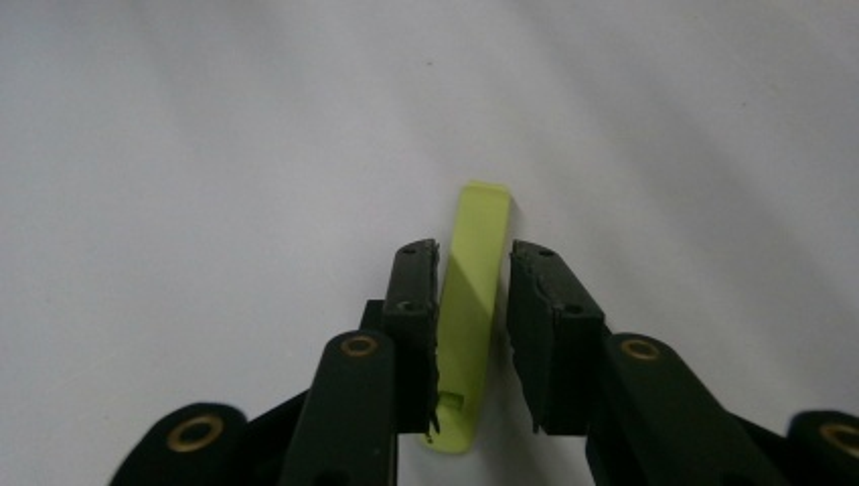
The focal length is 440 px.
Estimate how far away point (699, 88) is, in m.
0.13
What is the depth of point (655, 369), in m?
0.06
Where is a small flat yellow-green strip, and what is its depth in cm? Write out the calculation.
Location: (473, 294)
Opposite edges: (446, 452), (487, 184)
Span in the image = √((487 − 446)² + (452 − 184)²) = 271 px
Actual span ≈ 5.8 cm
Depth = focal length × actual span ÷ span in the image = 440 × 5.8 ÷ 271 = 9.4 cm
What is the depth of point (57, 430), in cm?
11.0
